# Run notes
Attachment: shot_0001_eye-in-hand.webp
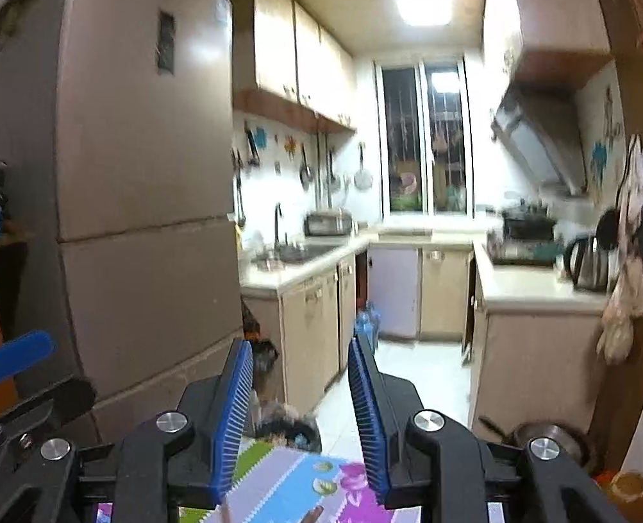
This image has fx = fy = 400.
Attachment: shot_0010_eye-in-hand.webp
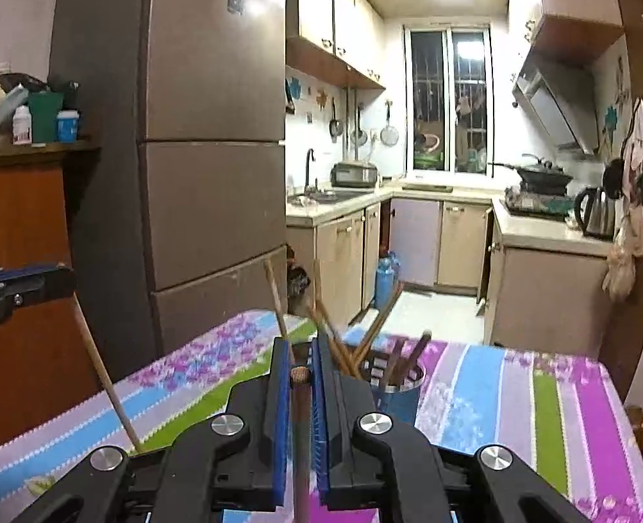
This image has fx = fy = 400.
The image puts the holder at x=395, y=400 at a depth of 1 foot.
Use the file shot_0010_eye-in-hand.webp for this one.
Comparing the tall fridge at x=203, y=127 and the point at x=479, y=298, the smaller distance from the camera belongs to the tall fridge at x=203, y=127.
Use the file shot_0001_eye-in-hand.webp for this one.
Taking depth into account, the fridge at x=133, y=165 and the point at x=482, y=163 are 9 feet apart.
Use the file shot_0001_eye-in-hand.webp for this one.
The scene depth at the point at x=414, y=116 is 10 feet.
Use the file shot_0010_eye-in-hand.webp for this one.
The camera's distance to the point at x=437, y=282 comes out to 10 feet.
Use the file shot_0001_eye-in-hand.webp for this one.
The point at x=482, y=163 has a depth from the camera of 10 feet.
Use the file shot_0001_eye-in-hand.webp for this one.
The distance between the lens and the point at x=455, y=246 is 9 feet.
